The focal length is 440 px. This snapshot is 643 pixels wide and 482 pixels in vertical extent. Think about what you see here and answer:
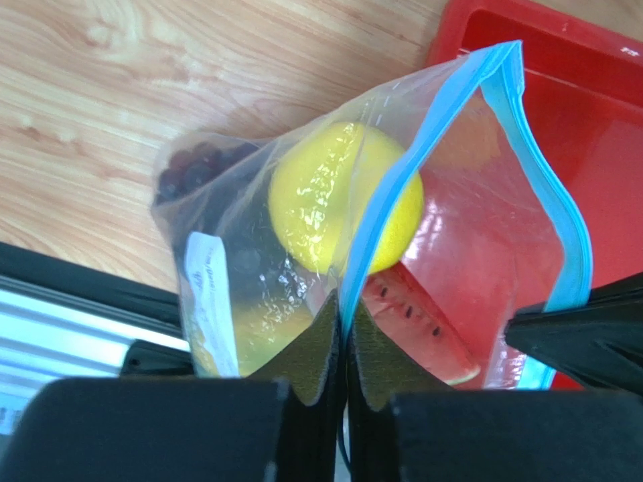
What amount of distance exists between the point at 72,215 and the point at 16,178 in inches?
1.73

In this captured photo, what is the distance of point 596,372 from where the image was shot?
16.0 cm

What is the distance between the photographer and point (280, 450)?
0.116 ft

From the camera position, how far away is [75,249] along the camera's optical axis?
1.133 ft

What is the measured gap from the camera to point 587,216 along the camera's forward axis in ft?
1.24

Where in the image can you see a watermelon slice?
(421,323)

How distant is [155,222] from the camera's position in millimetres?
343

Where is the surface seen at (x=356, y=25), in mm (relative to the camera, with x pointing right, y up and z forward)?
(26, 158, 318)

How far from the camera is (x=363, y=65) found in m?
0.33

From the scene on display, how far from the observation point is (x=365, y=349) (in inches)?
3.71

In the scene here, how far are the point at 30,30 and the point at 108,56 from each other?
0.05 m

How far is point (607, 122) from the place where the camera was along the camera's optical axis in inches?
13.88

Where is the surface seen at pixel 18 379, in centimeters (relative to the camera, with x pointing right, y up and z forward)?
(-24.9, -11.5, 36.9)

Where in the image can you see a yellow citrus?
(336,196)

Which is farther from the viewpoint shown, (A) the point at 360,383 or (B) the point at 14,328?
(B) the point at 14,328

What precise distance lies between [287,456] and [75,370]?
401 millimetres

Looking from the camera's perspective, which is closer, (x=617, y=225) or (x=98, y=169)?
(x=98, y=169)

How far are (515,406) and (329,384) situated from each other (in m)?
0.05

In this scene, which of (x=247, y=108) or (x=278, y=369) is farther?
(x=247, y=108)
